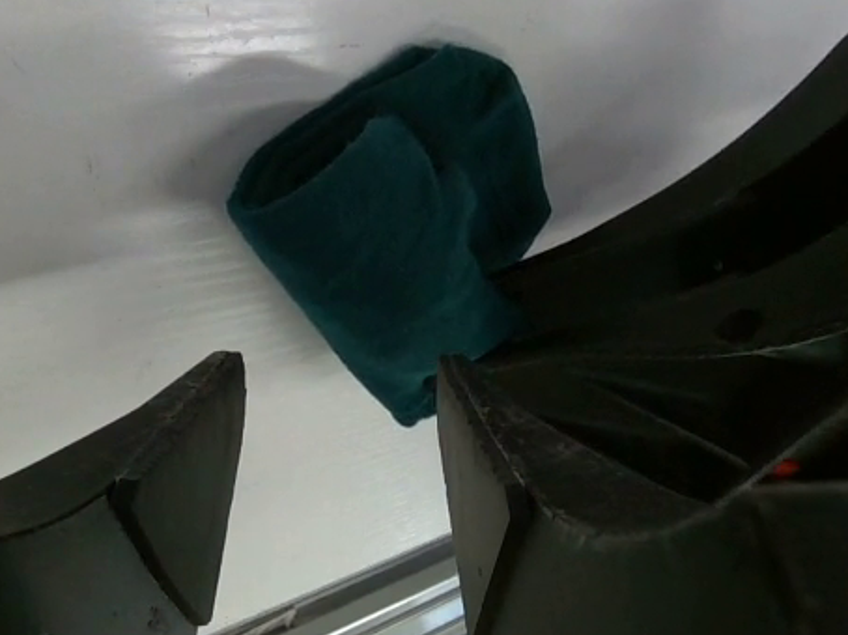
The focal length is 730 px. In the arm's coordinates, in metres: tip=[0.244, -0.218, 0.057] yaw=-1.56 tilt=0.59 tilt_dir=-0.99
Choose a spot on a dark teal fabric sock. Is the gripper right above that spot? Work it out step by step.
Dark teal fabric sock: pixel (381, 208)
Spot straight below the gripper: (261, 272)
Error right in the picture ≈ 0.023 m
Error up in the picture ≈ 0.019 m
Picture right, in the arm's axes = (cos(yaw), sin(yaw)) = (cos(-1.56), sin(-1.56)) = (0.011, -1.000)
Picture up, in the arm's axes = (-sin(yaw), cos(yaw)) = (1.000, 0.011)
Move = error right × picture right + error up × picture up = 0.023 × (0.011, -1.000) + 0.019 × (1.000, 0.011) = (0.019, -0.023) m
Goal = tip + move = (0.244, -0.218) + (0.019, -0.023) = (0.263, -0.241) m
Length of the move = √(0.019² + (-0.023)²) = 0.030 m
Lined up (within 0.02 m)? 0.030 ≥ 0.02, so no
